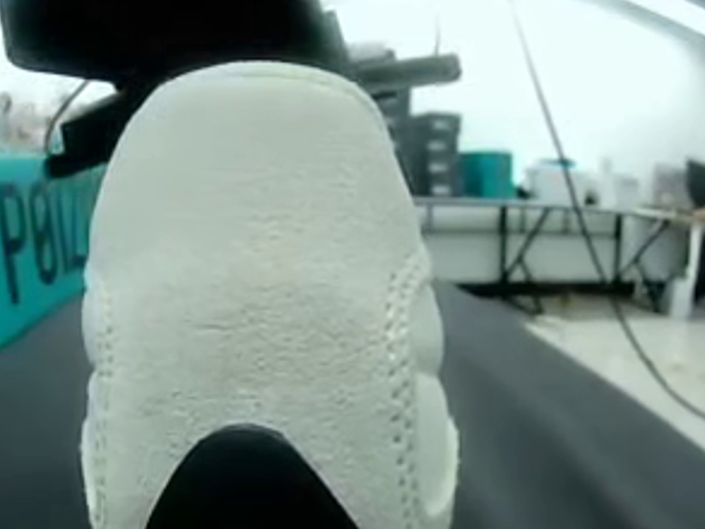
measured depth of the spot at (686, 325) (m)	2.98
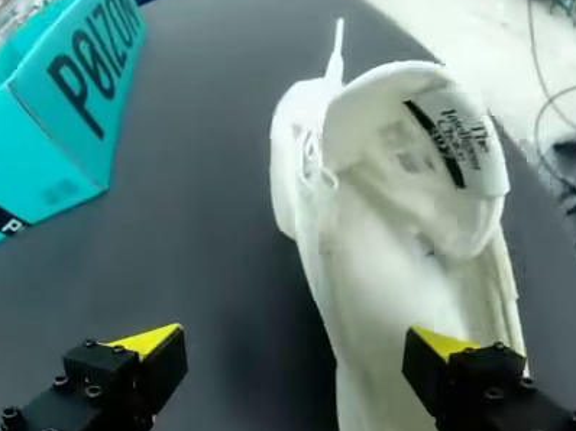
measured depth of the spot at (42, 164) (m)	0.21
